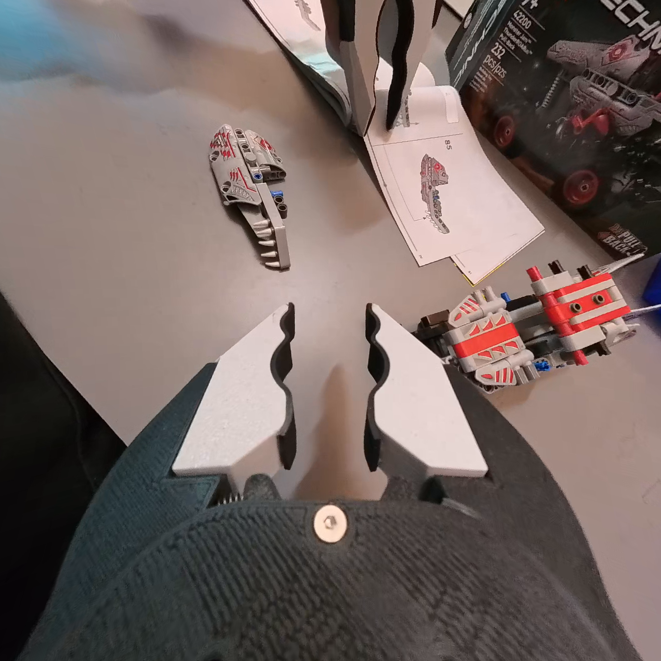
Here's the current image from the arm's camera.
Q: Estimate the camera's range to the spot at column 607, row 357. In millimetres, please.
A: Around 262 mm
Q: How much distance separates the camera from the booklet @ column 447, row 186 (millimetres)?
A: Around 275 mm
Q: Now determine: the spot at column 149, row 284 or the dark set box @ column 572, row 89, which is farther from the camera?
A: The dark set box @ column 572, row 89
Q: What's the z-distance of the spot at column 201, row 30 from the camera (millimetres)?
A: Around 257 mm
Q: The spot at column 263, row 106 farther than the spot at column 392, row 2 by (millimetres)?
A: Around 46 mm
Q: What's the depth to the spot at column 96, row 185 (millimetres)?
A: Around 196 mm
